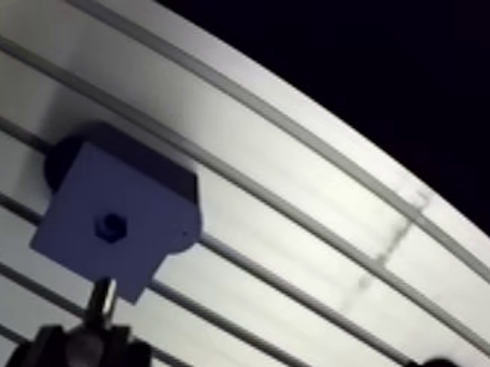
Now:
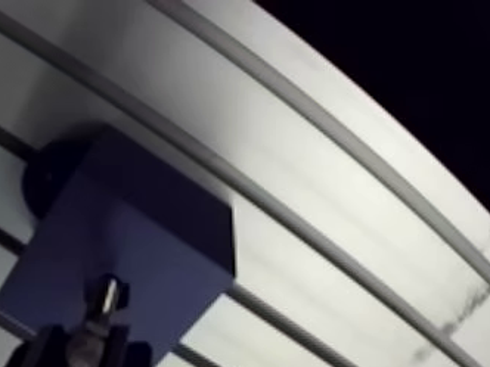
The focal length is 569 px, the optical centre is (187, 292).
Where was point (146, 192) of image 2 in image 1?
[134, 158]
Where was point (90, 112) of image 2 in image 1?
[91, 114]
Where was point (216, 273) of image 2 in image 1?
[185, 205]
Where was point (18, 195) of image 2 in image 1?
[40, 180]
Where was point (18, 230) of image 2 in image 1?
[39, 206]
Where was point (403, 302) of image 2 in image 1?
[342, 241]
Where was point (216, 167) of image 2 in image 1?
[184, 147]
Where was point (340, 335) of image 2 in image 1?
[294, 271]
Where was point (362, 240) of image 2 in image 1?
[299, 192]
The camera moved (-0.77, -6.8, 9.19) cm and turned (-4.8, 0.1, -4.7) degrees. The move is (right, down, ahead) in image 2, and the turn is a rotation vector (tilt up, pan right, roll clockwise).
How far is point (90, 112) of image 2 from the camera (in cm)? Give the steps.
Match in image 1: (91, 114)
Lens distortion: too large to triangulate
Depth by eye ≈ 25.8 cm
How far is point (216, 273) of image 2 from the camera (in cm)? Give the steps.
Match in image 1: (185, 205)
Lens distortion: small
Corrected for the turn = (185, 205) rotated by (4.8, -0.1, 4.7) degrees = (193, 156)
Disparity in y = 156 − 273 = -117 px
Pixels from centre = 156 − 292 = -136 px
Depth = (focal length × move down − pixels from centre × move ahead) ÷ disparity = (569 × (-6.8) − (-136) × 9.19) ÷ (-117) = (-3869.2 − (-1249.84)) ÷ (-117) = -2619.36 ÷ (-117) = 22.4 cm
